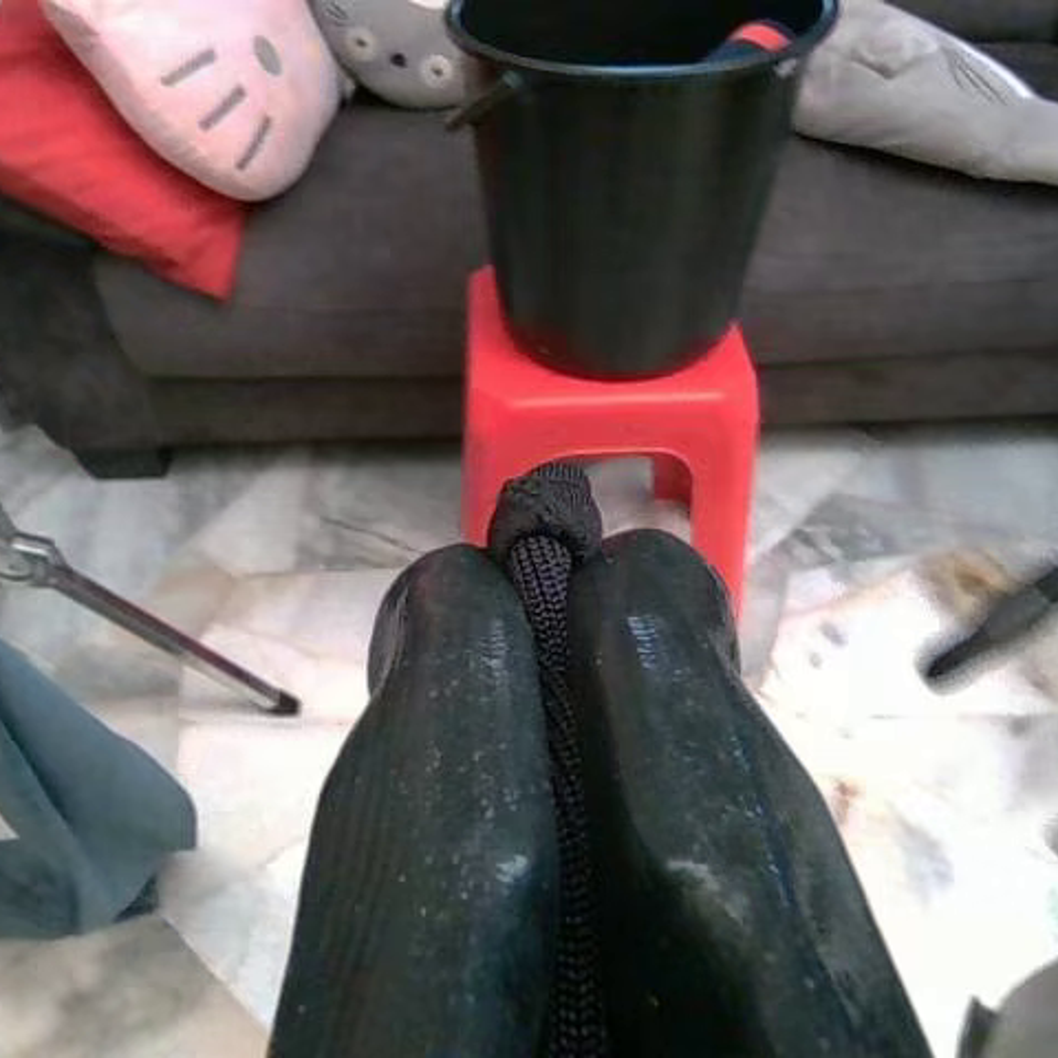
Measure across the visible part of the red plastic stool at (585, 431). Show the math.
Physical size ≈ 28.0 cm
Edge pixels: (467, 404), (752, 470)
Apparent size = √((752 - 467)² + (470 - 404)²) = 293 px
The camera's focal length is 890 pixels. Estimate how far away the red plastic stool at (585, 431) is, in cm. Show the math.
Distance = focal length · physical size / apparent size = 890 · 28.0 / 293 = 85.1 cm
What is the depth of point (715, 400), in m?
0.79
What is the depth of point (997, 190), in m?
0.93
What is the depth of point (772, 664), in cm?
104.3
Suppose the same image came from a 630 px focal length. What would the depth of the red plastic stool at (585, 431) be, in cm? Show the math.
Distance = focal length · physical size / apparent size = 630 · 28.0 / 293 = 60.2 cm
